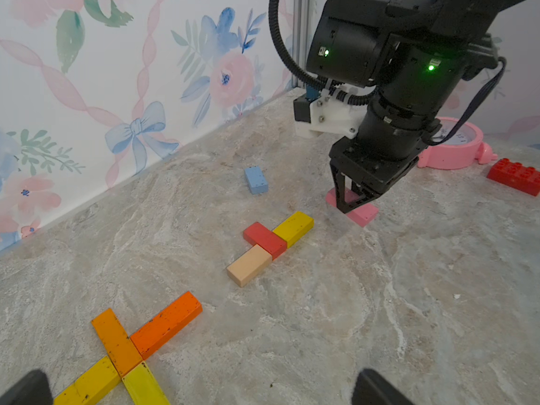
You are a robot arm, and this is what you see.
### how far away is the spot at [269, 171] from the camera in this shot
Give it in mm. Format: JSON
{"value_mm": 616}

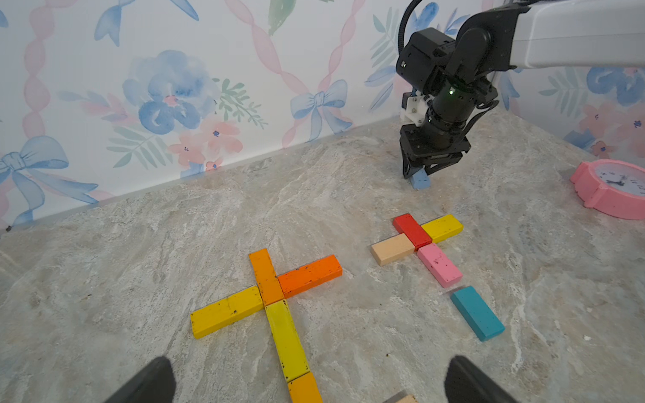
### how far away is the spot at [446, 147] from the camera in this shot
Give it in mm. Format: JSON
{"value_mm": 460}

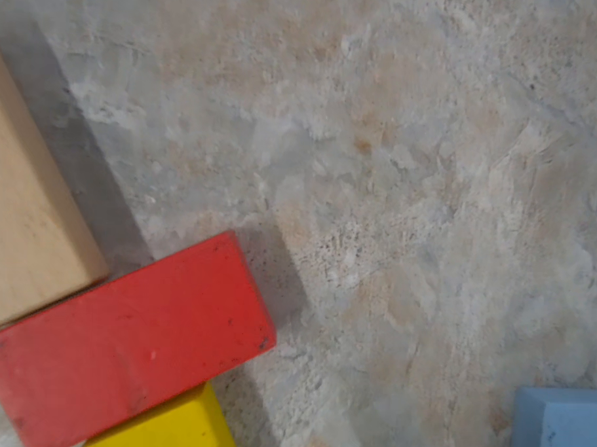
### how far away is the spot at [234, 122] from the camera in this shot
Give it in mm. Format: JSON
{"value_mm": 126}

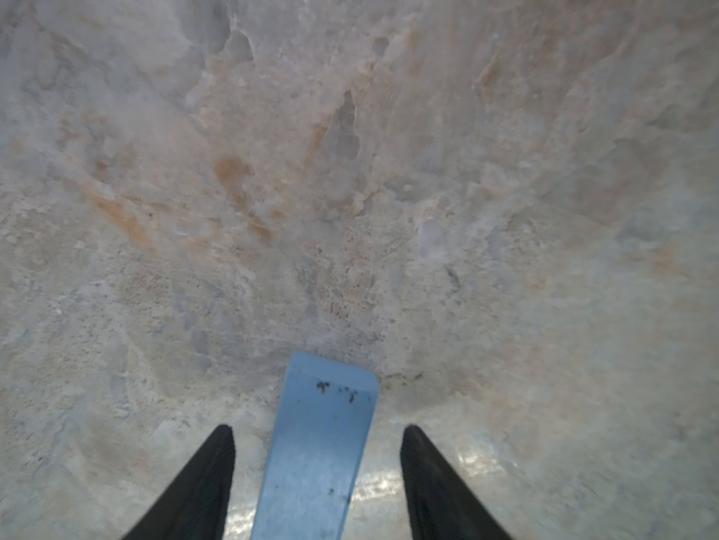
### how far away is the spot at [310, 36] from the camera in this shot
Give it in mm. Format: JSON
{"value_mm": 96}

